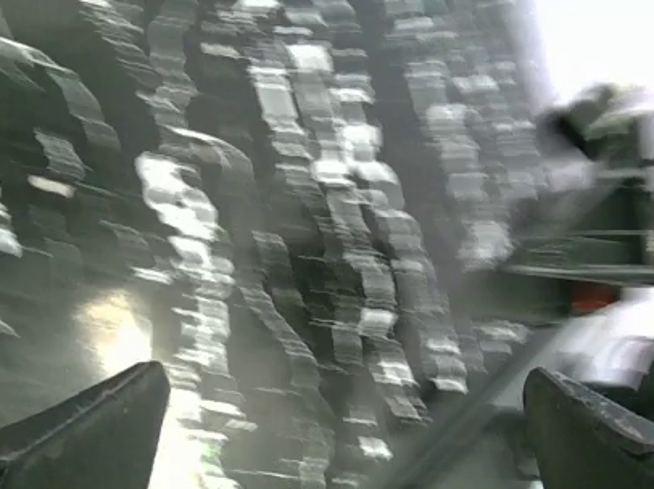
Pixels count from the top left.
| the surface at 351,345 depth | 38.3 cm. |
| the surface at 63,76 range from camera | 28.1 cm. |
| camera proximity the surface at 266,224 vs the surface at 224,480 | The surface at 224,480. |
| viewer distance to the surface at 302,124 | 39.5 cm. |
